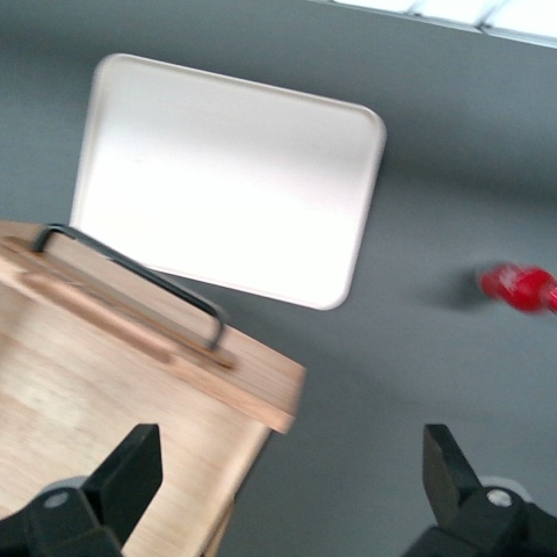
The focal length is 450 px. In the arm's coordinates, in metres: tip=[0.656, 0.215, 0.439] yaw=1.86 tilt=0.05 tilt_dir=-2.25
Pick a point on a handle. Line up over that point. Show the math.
Handle: pixel (117, 258)
Where the gripper would land: (320, 289)
Error right in the image: about -0.149 m
Error up in the image: about 0.057 m
Image right, in the arm's axes = (cos(yaw), sin(yaw)) = (cos(1.86), sin(1.86)) = (-0.285, 0.958)
Image up, in the arm's axes = (-sin(yaw), cos(yaw)) = (-0.958, -0.285)
Move = error right * image right + error up * image up = -0.149 * (-0.285, 0.958) + 0.057 * (-0.958, -0.285) = (-0.012, -0.159) m
Target = tip + move = (0.656, 0.215) + (-0.012, -0.159) = (0.644, 0.056) m
Length of the move = sqrt((-0.012)^2 + (-0.159)^2) = 0.159 m
Lined up already (within 0.02 m)? 0.159 >= 0.02, so no
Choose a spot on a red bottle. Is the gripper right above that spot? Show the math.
Red bottle: pixel (527, 289)
Where the gripper would land: (320, 289)
Error right in the image: about 0.224 m
Error up in the image: about 0.010 m
Image right, in the arm's axes = (cos(yaw), sin(yaw)) = (cos(1.86), sin(1.86)) = (-0.285, 0.958)
Image up, in the arm's axes = (-sin(yaw), cos(yaw)) = (-0.958, -0.285)
Move = error right * image right + error up * image up = 0.224 * (-0.285, 0.958) + 0.010 * (-0.958, -0.285) = (-0.073, 0.212) m
Target = tip + move = (0.656, 0.215) + (-0.073, 0.212) = (0.583, 0.427) m
Length of the move = sqrt((-0.073)^2 + 0.212^2) = 0.224 m
Lined up (within 0.02 m)? 0.224 >= 0.02, so no
